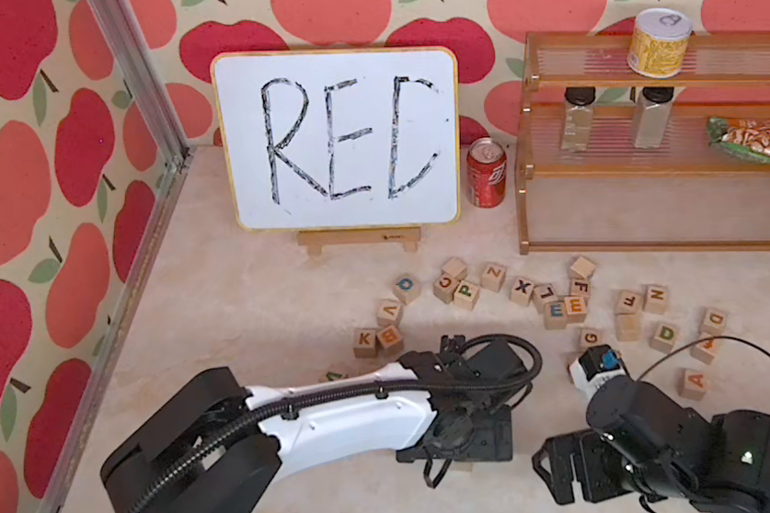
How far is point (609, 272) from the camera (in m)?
1.06
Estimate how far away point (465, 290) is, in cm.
100.7
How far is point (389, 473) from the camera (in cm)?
86.4
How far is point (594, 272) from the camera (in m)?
1.05
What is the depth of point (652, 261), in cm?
107.2
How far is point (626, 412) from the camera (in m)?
0.56
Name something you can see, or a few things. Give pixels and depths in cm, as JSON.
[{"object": "whiteboard with RED writing", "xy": [323, 139], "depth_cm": 99.2}, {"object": "green snack packet", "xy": [768, 143], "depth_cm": 95.2}, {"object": "red soda can", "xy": [487, 162], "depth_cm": 106.6}, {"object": "wooden two-tier shelf", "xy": [736, 152], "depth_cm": 96.5}, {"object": "yellow tin can", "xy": [656, 52], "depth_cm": 88.3}]
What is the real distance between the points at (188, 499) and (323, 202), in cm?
62.4
